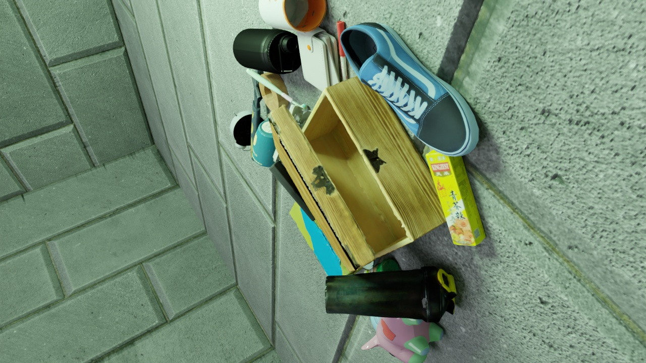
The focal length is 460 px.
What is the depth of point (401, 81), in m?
0.581
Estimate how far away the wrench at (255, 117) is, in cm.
121.3
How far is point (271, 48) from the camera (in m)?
0.905
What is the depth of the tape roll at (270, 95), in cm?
109.7
